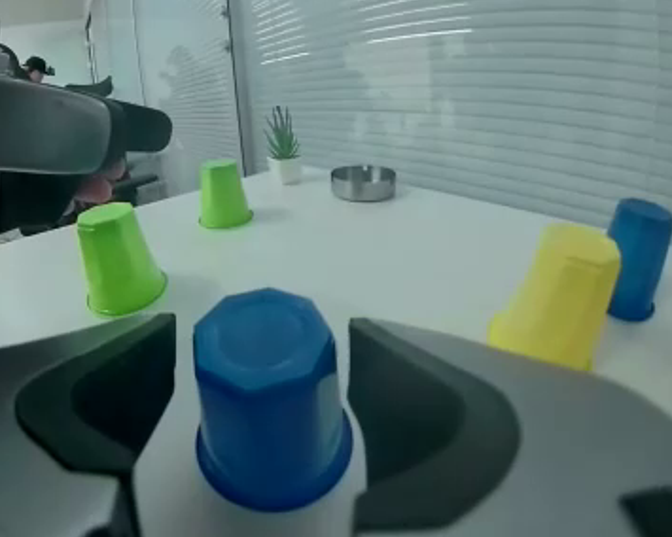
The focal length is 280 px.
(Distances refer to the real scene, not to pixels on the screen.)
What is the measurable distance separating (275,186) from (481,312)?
35.9 centimetres

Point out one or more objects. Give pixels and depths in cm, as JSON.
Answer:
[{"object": "blue cup", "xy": [269, 394], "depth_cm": 7.6}]

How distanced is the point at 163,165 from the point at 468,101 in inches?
58.55

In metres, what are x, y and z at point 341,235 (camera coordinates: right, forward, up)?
(0.007, 0.318, 0.035)

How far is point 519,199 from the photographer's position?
0.426m

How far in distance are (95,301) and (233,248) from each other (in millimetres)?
143

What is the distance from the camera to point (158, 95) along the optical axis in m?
1.018

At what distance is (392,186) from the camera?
1.349ft

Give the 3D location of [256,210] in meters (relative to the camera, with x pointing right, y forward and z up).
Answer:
(-0.105, 0.370, 0.075)

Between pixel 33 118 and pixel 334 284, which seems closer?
pixel 33 118

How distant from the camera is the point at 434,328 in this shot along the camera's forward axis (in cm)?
21.0

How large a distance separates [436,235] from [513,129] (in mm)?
231

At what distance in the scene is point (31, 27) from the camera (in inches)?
54.82

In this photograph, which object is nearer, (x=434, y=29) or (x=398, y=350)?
(x=398, y=350)

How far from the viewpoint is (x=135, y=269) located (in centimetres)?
18.0

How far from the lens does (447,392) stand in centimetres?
6.7

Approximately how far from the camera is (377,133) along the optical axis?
0.509 m
